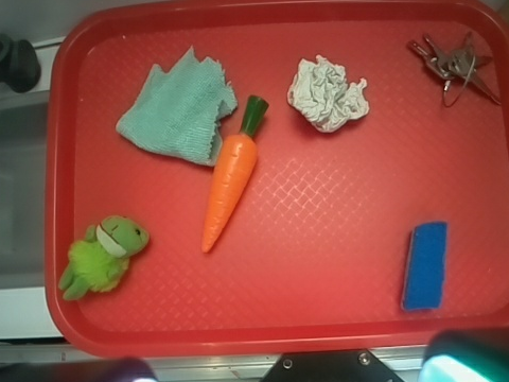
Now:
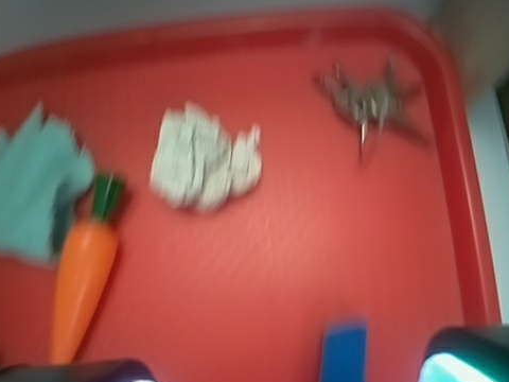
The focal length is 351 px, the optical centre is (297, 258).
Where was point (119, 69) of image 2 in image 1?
[258, 26]
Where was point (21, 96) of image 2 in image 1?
[176, 39]
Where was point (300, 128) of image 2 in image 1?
[398, 81]
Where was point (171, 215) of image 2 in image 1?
[297, 138]
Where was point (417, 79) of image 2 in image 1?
[488, 52]
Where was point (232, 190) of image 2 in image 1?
[346, 122]
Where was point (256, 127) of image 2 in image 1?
[363, 78]
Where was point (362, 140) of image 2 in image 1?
[444, 92]
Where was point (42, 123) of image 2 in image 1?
[199, 59]
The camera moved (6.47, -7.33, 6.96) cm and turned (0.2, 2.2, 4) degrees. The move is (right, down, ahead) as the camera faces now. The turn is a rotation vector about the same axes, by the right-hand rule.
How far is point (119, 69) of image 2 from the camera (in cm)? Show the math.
Match in image 1: (258, 26)
Lens distortion: too large to triangulate
Depth by eye ~ 23.9 cm
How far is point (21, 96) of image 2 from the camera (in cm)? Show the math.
Match in image 1: (176, 39)
Lens distortion: too large to triangulate
Depth by eye ~ 23.5 cm
